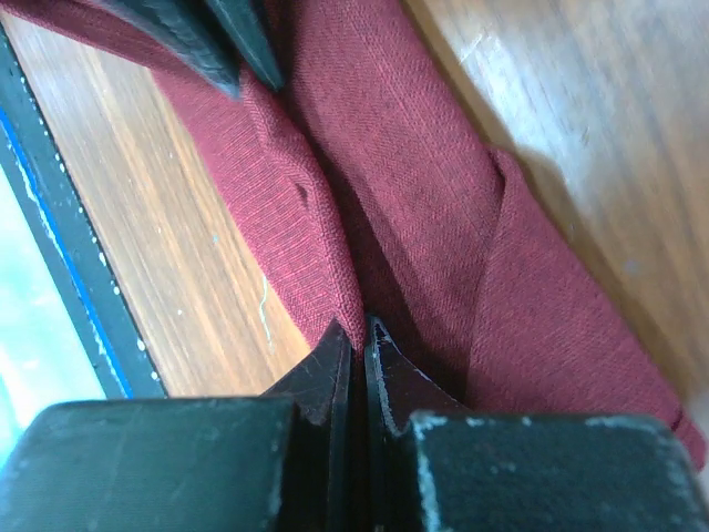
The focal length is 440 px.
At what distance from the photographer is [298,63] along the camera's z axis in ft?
0.445

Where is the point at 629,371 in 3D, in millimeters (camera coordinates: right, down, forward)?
(65, 24, 106)

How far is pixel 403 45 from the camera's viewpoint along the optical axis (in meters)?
0.117

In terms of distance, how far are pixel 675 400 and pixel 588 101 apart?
0.073 m

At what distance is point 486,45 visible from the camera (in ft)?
0.354

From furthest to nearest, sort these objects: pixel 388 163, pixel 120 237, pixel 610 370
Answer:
pixel 120 237, pixel 388 163, pixel 610 370

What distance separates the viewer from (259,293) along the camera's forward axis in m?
0.200

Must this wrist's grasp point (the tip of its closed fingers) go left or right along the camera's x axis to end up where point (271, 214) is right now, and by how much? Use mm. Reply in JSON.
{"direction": "left", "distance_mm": 31}

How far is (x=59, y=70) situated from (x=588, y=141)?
0.300 meters

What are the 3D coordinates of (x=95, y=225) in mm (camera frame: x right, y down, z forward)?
(-183, -32, 295)

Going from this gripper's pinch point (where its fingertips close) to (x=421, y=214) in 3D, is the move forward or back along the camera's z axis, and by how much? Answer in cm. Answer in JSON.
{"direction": "back", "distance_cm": 2.3}

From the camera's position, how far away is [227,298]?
0.218 m

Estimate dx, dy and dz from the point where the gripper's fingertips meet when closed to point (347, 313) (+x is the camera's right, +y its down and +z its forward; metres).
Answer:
(-0.003, -0.006, -0.021)

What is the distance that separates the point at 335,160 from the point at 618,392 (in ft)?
0.337

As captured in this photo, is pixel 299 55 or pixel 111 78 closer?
pixel 299 55

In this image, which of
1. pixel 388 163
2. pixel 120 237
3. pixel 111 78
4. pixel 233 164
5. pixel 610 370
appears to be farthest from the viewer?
pixel 120 237

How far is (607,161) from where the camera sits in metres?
0.099

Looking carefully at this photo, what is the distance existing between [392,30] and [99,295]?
0.303m

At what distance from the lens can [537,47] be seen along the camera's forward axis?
0.101 metres

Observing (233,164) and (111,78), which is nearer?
(233,164)

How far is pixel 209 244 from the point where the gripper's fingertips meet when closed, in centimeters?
10.3

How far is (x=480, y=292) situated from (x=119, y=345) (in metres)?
0.304

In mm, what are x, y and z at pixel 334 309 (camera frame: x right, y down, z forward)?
(-10, 12, 147)

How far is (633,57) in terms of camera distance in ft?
0.298

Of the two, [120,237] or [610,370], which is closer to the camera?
[610,370]

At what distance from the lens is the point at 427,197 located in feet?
0.407

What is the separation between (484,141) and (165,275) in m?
0.205
